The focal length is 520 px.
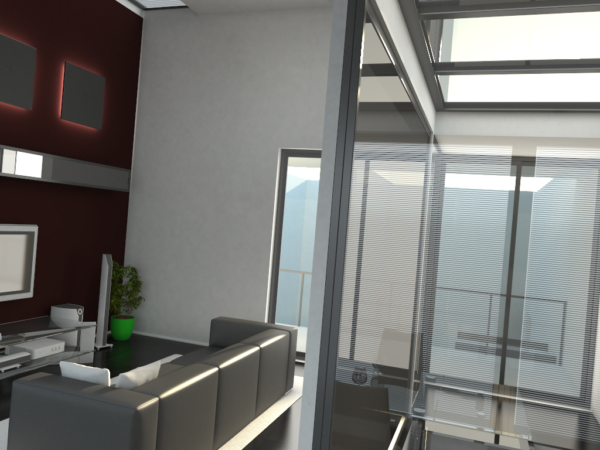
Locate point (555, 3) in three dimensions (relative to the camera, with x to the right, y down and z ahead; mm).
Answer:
(766, -663, 1556)

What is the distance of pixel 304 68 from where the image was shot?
6642 mm

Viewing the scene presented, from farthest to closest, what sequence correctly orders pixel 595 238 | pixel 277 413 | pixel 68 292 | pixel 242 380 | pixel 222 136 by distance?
pixel 222 136 → pixel 68 292 → pixel 277 413 → pixel 242 380 → pixel 595 238

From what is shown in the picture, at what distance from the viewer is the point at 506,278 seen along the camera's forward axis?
158 centimetres

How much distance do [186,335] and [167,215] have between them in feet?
5.51

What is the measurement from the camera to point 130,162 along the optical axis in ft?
24.4

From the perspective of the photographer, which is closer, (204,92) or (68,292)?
(68,292)

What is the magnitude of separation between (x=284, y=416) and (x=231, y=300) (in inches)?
96.5

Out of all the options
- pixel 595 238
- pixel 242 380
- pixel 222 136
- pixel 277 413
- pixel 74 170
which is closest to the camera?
pixel 595 238

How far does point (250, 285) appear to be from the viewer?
268 inches

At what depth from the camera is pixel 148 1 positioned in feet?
23.3

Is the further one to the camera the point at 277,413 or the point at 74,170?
the point at 74,170

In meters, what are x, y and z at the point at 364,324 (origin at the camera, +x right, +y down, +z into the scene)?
(0.21, 0.33, 1.72)

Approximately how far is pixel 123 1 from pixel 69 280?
380 cm

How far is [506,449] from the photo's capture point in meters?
1.57

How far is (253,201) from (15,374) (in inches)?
131

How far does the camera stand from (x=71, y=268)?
651cm

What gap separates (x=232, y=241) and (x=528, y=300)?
5.58 meters

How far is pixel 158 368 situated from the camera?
11.4 ft

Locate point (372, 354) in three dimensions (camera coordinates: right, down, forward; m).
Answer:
(0.24, 0.43, 1.71)

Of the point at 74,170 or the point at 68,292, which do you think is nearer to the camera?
the point at 74,170

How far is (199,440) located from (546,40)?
3199 millimetres

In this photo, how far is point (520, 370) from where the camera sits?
157 centimetres
